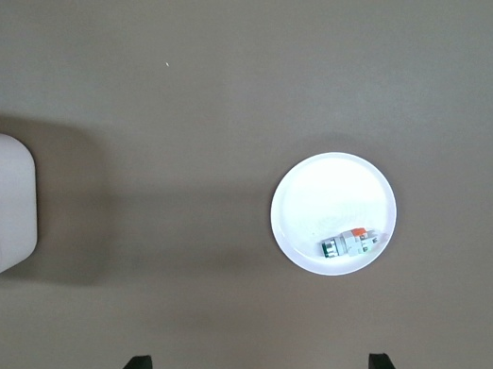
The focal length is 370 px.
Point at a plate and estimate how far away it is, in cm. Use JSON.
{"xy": [334, 193], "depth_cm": 54.9}
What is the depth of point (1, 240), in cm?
47.6
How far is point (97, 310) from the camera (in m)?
0.603
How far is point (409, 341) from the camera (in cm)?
60.2
